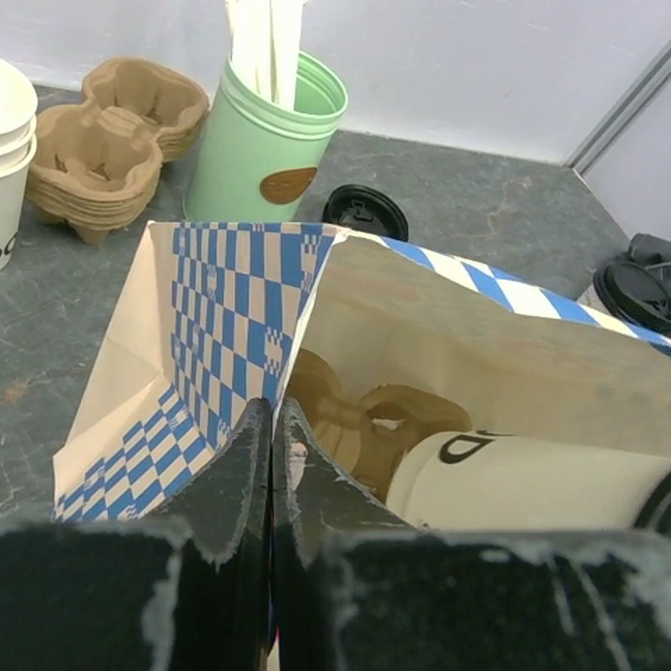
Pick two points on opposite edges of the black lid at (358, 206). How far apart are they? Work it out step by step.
True size: about 8.6 cm
Opposite edges: (329, 199), (406, 219)
Size in the image = sqrt((406 - 329)^2 + (219 - 199)^2) = 80 px
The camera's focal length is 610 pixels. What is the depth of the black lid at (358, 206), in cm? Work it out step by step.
Depth = focal length * true size / size in the image = 610 * 8.6 / 80 = 65.6 cm
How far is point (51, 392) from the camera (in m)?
0.424
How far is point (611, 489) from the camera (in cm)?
16.6
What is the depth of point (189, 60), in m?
0.677
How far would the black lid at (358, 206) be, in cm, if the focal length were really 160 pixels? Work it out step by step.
Depth = focal length * true size / size in the image = 160 * 8.6 / 80 = 17.2 cm
